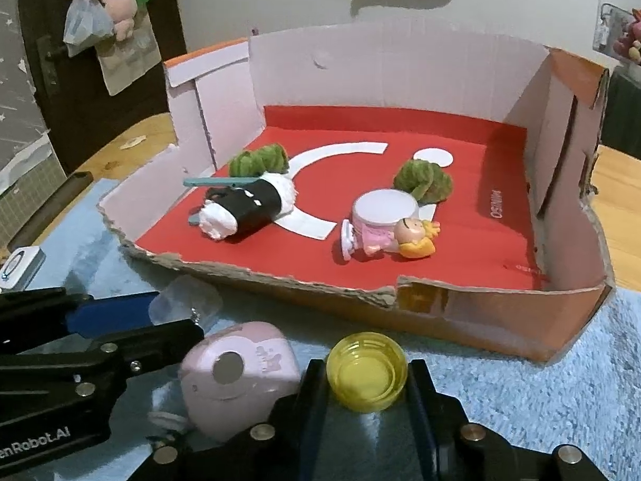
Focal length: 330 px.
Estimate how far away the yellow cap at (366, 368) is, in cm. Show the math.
Actual span: about 3.1 cm
Opposite edges: (363, 332), (371, 412)
Apparent span = sqrt((371 - 363)^2 + (412 - 332)^2) = 80 px
Distance = focal length * actual span / apparent span = 330 * 3.1 / 80 = 12.8 cm
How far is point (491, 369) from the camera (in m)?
0.132
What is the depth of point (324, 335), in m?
0.148
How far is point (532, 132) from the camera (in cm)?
22.6
